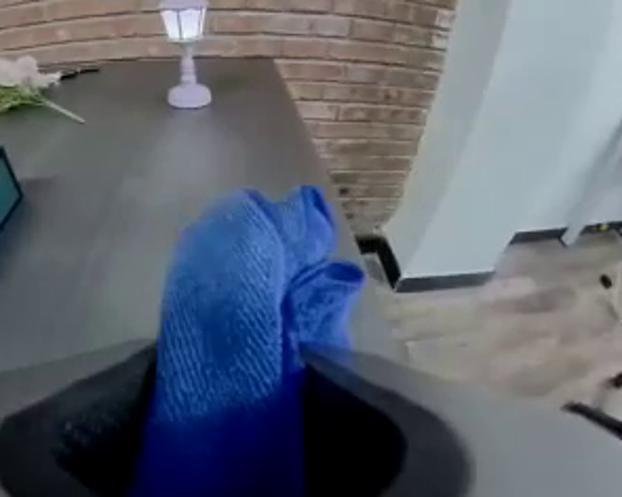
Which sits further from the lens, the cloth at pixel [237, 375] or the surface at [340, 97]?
the surface at [340, 97]
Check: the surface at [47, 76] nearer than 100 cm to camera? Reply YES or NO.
YES
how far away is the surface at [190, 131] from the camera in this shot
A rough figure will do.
39 cm
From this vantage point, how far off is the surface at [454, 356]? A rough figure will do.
111 cm
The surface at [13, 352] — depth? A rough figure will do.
16 cm
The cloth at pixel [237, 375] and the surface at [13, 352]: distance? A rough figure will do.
20 cm
